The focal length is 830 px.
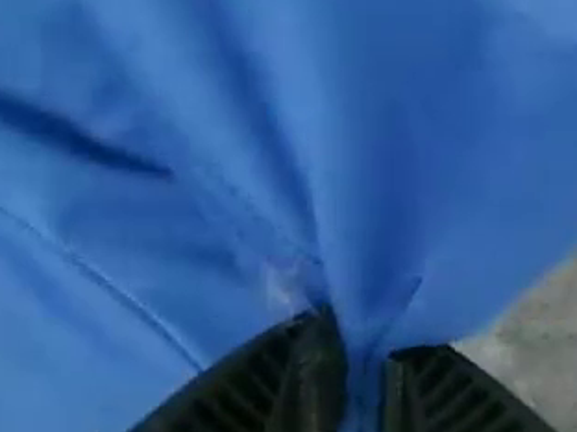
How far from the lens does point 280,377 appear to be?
118 mm

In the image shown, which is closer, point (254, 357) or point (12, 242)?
point (254, 357)

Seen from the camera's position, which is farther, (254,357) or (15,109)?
(15,109)

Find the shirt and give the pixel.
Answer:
[267,71]

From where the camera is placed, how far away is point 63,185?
20.7 cm

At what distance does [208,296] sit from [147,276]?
0.015 meters

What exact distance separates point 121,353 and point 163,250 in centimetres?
2.9

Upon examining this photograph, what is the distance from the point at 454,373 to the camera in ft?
0.378

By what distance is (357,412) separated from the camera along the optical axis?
0.137 metres

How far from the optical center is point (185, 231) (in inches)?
8.25

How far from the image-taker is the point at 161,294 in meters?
0.211

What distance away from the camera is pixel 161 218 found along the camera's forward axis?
20.9 centimetres

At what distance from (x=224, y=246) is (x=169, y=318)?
0.022 metres

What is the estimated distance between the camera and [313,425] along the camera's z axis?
0.123m

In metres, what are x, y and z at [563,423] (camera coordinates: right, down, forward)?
(0.084, 0.064, 0.248)

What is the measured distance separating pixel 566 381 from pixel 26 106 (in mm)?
167

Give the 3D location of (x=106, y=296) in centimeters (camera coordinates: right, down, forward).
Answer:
(-4.4, 2.0, 21.3)
